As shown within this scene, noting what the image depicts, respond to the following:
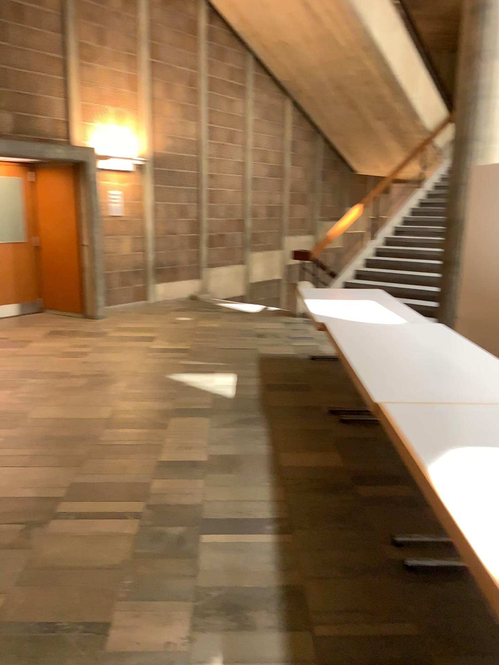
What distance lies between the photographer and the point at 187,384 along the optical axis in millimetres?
4812

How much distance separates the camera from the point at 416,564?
244 centimetres

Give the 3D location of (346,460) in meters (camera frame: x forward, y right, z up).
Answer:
(3.45, 0.61, -0.84)

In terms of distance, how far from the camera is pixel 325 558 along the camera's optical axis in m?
2.48

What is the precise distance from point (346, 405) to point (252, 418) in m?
0.79

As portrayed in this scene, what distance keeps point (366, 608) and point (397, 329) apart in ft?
6.56

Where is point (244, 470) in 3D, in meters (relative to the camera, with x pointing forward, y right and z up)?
(3.30, -0.02, -0.87)

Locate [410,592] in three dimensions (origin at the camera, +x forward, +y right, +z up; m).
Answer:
(2.27, 0.67, -1.10)

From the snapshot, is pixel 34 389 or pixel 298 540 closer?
pixel 298 540

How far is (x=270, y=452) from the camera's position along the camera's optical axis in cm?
355

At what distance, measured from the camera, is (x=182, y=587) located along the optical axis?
228cm

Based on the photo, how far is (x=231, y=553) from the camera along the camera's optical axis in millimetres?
2506

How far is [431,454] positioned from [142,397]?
3.02 m

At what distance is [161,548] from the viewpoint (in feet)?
8.30

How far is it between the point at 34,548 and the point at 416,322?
9.65 ft

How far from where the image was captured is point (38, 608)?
7.04ft

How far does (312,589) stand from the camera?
228 cm

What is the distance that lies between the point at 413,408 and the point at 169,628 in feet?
4.18

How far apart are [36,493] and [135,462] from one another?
601 millimetres
